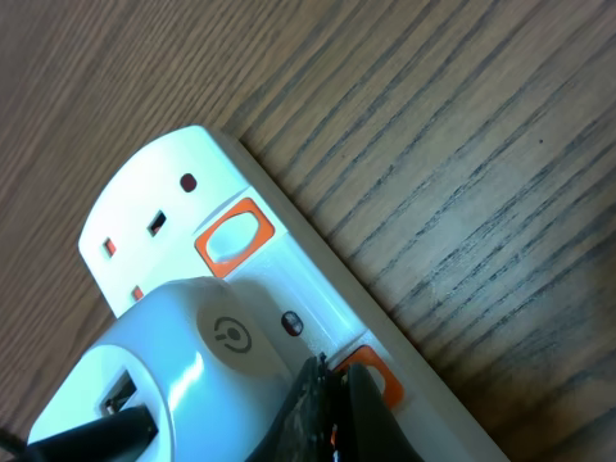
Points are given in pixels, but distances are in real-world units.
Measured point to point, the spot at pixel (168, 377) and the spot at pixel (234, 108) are 103 millimeters apart.
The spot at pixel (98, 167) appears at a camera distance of 192 millimeters.
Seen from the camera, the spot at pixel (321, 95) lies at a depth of 137 millimeters.
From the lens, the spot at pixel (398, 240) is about 121 millimeters away.
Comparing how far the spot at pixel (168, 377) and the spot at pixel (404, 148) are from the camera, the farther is the spot at pixel (404, 148).
